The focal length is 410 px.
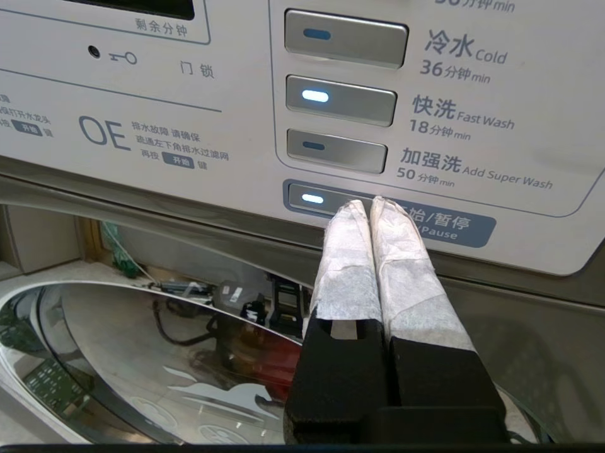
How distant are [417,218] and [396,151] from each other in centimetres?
2.5

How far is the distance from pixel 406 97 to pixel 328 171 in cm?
3.4

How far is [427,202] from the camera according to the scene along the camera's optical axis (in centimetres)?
12.6

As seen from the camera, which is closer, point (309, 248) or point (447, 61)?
point (447, 61)

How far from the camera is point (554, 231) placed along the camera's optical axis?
0.389 ft

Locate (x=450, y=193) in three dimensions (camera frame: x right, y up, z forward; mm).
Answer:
(46, 10, 122)

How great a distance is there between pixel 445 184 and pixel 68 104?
5.00 inches

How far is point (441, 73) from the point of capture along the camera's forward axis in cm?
10.2

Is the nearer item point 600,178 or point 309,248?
point 600,178

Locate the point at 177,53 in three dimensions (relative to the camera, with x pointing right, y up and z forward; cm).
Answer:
(-3.6, 5.1, 12.2)

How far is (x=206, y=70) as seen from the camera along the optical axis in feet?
0.392

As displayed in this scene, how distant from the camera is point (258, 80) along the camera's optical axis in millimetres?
117

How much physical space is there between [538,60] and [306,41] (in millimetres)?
59

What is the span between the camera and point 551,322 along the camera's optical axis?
141 mm

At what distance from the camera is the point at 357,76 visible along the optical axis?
109 millimetres

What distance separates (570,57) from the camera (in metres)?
0.093

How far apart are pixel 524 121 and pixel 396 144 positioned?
34mm

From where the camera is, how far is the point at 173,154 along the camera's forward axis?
141 mm

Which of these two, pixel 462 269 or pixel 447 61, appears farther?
pixel 462 269

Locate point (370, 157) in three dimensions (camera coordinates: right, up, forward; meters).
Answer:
(0.021, 0.021, 0.122)
